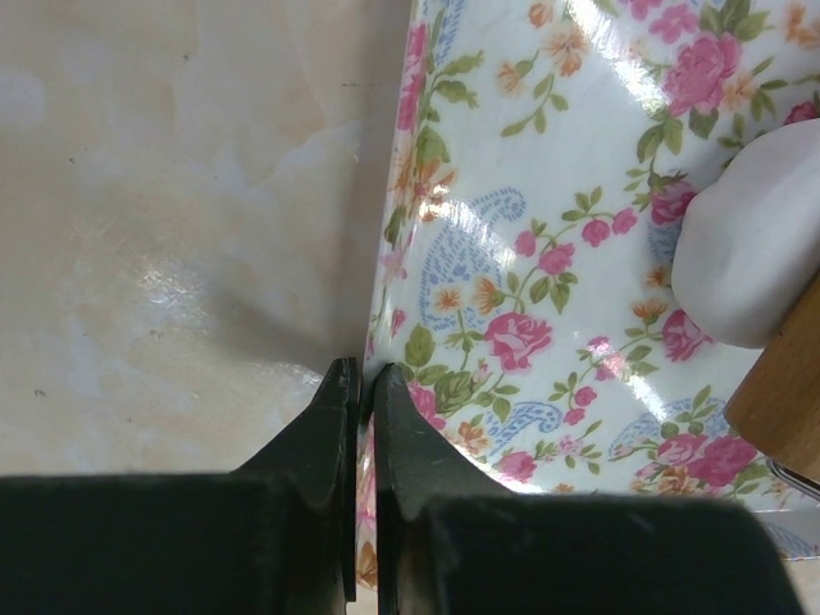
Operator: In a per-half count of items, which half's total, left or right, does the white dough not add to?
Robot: left
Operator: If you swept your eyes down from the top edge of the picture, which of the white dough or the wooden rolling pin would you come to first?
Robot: the white dough
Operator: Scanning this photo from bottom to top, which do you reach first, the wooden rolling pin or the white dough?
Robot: the wooden rolling pin
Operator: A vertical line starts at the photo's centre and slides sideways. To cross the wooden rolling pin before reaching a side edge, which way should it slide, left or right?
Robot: right
